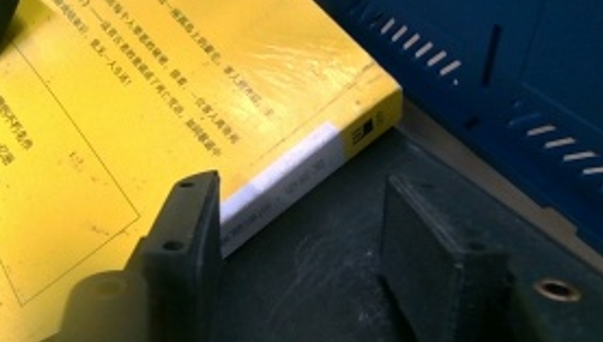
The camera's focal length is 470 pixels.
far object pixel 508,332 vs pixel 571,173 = pixel 571,173
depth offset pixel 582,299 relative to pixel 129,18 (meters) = -0.059
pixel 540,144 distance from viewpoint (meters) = 0.151
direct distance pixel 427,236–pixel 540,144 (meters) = 0.093
